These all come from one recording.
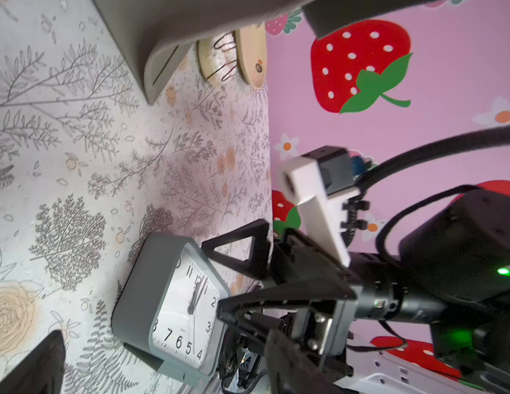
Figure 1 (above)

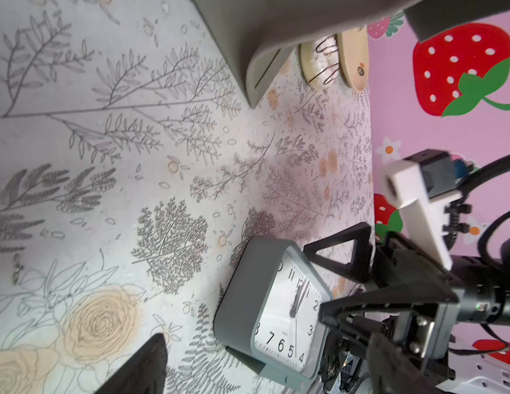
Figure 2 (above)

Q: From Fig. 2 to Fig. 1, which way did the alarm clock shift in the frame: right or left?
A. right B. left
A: B
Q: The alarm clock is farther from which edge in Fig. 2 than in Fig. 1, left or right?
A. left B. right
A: A
